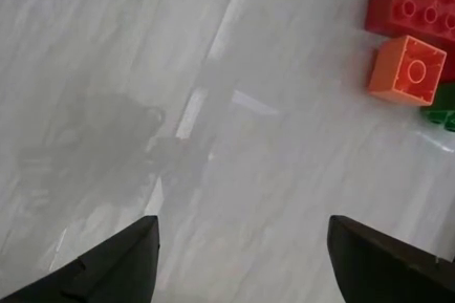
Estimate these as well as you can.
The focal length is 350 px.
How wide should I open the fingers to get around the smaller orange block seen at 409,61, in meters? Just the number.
0.039
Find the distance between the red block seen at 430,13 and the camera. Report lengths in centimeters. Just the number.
19.9
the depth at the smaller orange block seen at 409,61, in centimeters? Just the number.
20.3
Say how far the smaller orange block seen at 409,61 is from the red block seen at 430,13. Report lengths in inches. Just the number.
1.2
